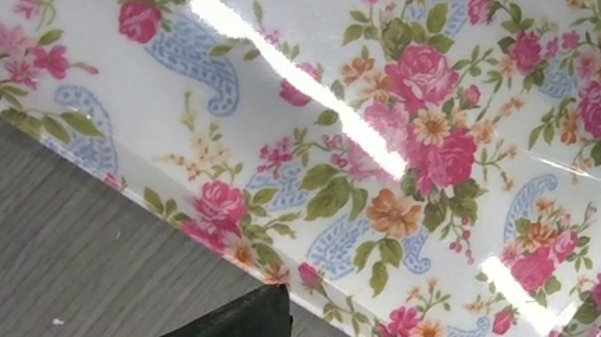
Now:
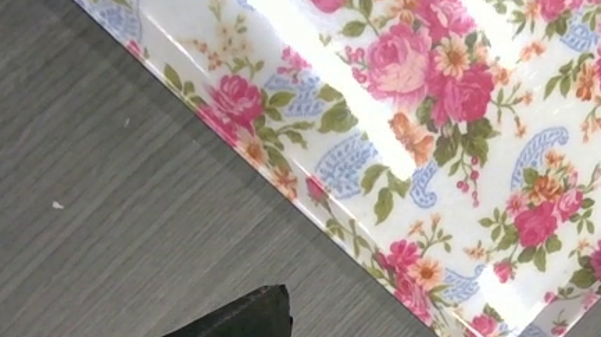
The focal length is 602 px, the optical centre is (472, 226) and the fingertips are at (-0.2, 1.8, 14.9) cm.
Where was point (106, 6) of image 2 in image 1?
[78, 143]
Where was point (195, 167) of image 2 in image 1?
[189, 267]
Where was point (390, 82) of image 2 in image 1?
[371, 161]
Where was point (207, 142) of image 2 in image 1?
[197, 245]
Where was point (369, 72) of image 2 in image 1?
[349, 156]
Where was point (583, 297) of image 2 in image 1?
[587, 332]
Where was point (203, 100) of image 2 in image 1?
[186, 215]
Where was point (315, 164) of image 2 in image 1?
[306, 251]
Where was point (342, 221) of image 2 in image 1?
[338, 301]
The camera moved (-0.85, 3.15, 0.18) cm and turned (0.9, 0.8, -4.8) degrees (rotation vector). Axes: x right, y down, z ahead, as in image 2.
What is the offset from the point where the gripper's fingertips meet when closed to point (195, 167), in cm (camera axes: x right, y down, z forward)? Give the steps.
Same point in image 1: (189, 267)
Lens distortion: small
With the camera's turn undone = (189, 267) rotated by (-0.9, -0.8, 4.8) degrees = (176, 252)
Parallax in y = 252 - 167 = 85 px
Pixels from centre = 252 - 226 = 26 px
Depth = (focal length · move down - pixels from centre · move ahead) / parallax = (602 · 3.15 - 26 · 0.18) / 85 = (1896.3 - 4.68) / 85 = 1891.62 / 85 = 22.3 cm
Right of the camera = (x - centre x) · depth / focal length = (195 - 472) · 22.3 / 602 = -10.3 cm
Down from the camera = (y - centre y) · depth / focal length = (167 - 226) · 22.3 / 602 = -2.2 cm
From the fingertips = (right, down, depth) - fingertips = (-10.3, -2.2, 22.3) - (-0.2, 1.8, 14.9) = (-10.1, -4.0, 7.4) cm
Would closing now pinch that exact spot? no
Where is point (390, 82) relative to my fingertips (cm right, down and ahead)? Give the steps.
Same point in image 1: (371, 161)
Lens distortion: small
With the camera's turn undone = (371, 161) rotated by (-0.9, -0.8, 4.8) degrees = (368, 162)
Parallax in y = 162 - 82 = 80 px
Pixels from centre = 162 - 226 = -64 px
Depth = (focal length · move down - pixels from centre · move ahead) / parallax = (602 · 3.15 - (-64) · 0.18) / 80 = (1896.3 - (-11.52)) / 80 = 1907.82 / 80 = 23.8 cm
Right of the camera = (x - centre x) · depth / focal length = (390 - 472) · 23.8 / 602 = -3.2 cm
Down from the camera = (y - centre y) · depth / focal length = (82 - 226) · 23.8 / 602 = -5.7 cm
From the fingertips = (right, down, depth) - fingertips = (-3.2, -5.7, 23.8) - (-0.2, 1.8, 14.9) = (-3.0, -7.5, 8.9) cm
Would closing now pinch that exact spot? no
